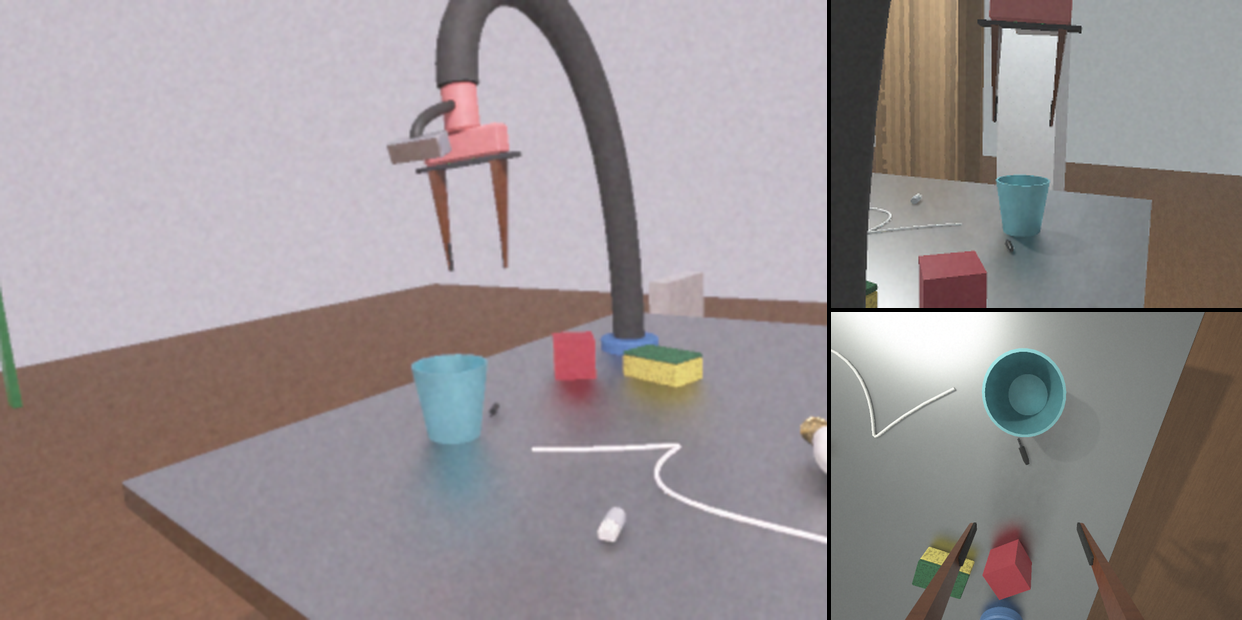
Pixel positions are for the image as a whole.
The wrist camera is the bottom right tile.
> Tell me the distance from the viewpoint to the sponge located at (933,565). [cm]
34.1
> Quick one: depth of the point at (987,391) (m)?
0.216
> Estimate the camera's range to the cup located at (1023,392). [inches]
11.2
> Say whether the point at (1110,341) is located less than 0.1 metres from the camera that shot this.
No
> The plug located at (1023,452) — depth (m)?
0.306
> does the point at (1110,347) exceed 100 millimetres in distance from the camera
Yes
